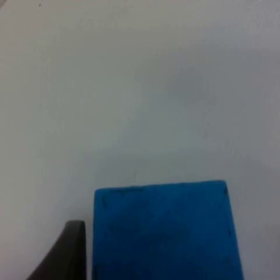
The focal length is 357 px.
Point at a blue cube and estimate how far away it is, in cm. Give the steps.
Position in the image: (166, 230)
Endpoints: (93, 230), (235, 230)
Span in pixels = 235 − 93 = 142 px
Real span ≈ 4.7 cm
Distance from the camera = focal length × real span / span in pixels = 357 × 4.7 / 142 = 11.8 cm
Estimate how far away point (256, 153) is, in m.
0.179
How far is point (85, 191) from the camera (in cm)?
19.4
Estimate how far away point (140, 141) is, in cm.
20.1
